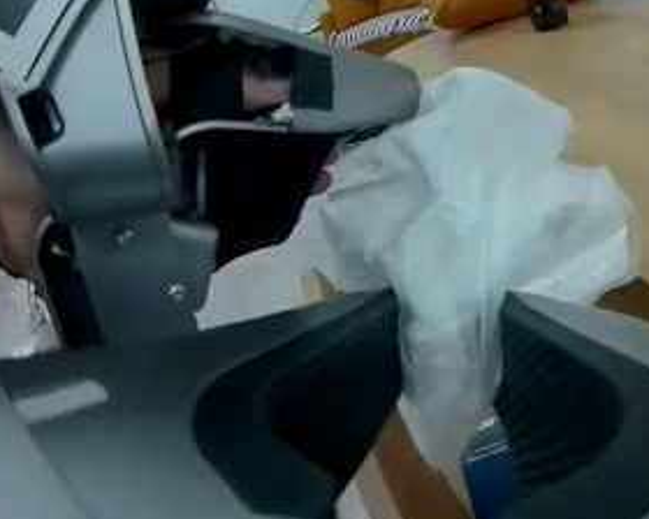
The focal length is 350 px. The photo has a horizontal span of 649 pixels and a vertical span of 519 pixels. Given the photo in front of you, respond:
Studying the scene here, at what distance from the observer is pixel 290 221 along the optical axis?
0.16 m

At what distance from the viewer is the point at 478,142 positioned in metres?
0.10

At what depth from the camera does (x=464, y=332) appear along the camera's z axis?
97 millimetres

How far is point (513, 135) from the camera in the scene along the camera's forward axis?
10.0 centimetres

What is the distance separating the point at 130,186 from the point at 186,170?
5.7cm

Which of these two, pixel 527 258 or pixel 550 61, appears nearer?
pixel 527 258

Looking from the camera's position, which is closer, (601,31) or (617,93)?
(617,93)

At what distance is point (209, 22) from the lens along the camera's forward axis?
8.1 cm

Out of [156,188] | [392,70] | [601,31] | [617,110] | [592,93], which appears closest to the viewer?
[156,188]

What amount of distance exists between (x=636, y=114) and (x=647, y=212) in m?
0.10

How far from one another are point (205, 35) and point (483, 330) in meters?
0.11

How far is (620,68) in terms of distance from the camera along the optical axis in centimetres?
20.6

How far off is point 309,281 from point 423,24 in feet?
5.15

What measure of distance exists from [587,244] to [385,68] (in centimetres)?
9.8

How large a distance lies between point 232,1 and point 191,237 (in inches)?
123.68

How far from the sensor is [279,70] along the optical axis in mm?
101

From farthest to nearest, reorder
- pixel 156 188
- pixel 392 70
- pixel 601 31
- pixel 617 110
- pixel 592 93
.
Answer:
pixel 601 31 > pixel 592 93 > pixel 617 110 > pixel 392 70 > pixel 156 188

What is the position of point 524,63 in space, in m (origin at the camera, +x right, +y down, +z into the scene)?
(0.216, -0.208, 0.301)

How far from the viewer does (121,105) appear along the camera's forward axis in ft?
0.26

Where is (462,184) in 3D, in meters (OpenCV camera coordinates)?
(0.041, -0.021, 0.099)

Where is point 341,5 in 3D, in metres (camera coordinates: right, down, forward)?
(0.014, -1.628, 1.943)

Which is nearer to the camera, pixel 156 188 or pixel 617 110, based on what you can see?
pixel 156 188

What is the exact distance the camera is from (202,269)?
0.387 ft
